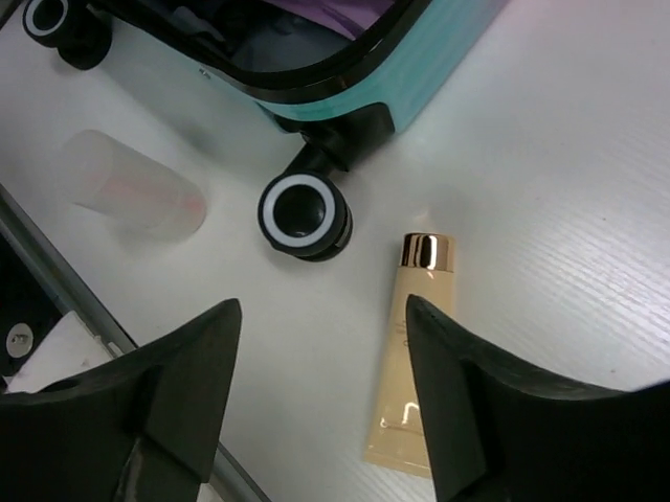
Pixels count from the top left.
What is the longest measurement of the gold cap? Approximately 3 cm
Which has the lower depth value, the cream tube or the purple garment? The cream tube
Depth to the gold cap, please. Approximately 24 cm
Width across the gold cap, please. Approximately 2 cm
